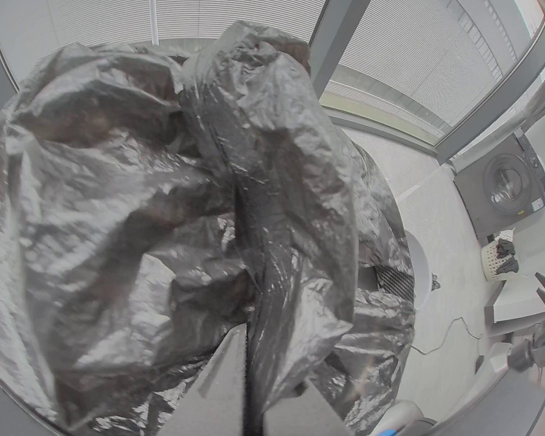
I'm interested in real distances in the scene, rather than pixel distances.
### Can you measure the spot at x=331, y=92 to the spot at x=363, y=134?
around 31.9 cm

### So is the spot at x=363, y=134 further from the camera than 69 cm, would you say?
yes

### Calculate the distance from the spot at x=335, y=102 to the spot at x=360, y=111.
around 18.0 cm

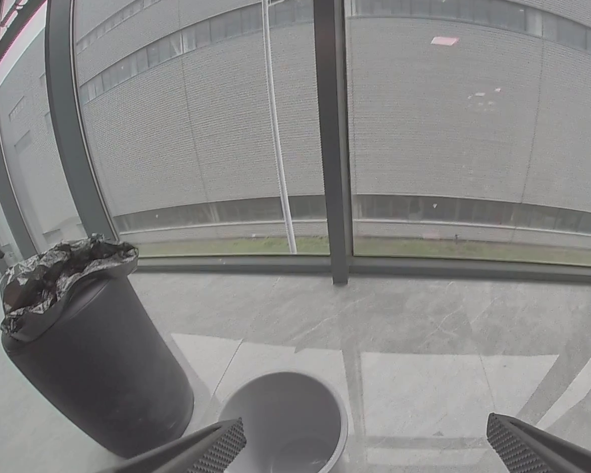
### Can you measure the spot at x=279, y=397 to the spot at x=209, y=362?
around 40.9 cm

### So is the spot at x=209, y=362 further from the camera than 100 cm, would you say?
no

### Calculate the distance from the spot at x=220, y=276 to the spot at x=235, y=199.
around 37.1 cm

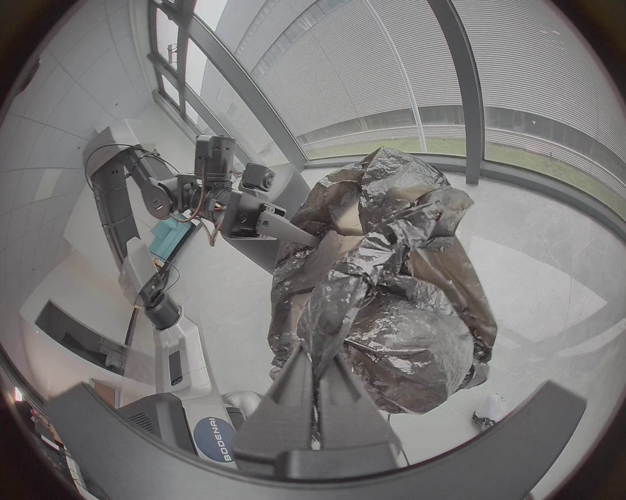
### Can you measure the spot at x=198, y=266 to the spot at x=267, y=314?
around 178.8 cm

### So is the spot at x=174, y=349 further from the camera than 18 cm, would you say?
yes

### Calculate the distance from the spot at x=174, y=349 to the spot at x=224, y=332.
around 75.6 cm

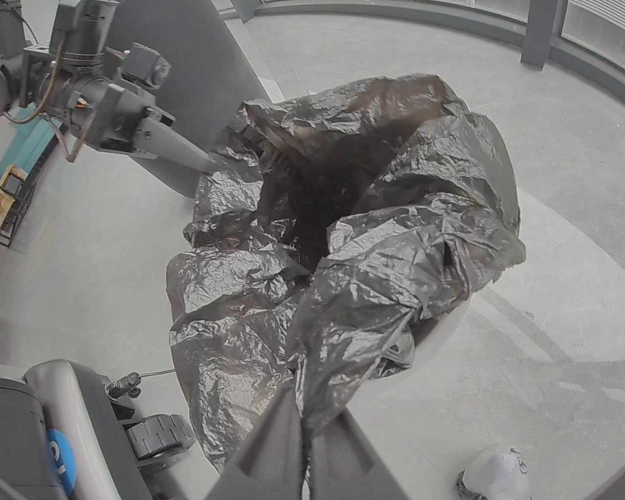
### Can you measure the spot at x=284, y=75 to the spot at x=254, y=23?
around 79.7 cm

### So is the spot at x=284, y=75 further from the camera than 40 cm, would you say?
yes

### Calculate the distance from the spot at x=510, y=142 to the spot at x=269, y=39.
around 101.7 cm

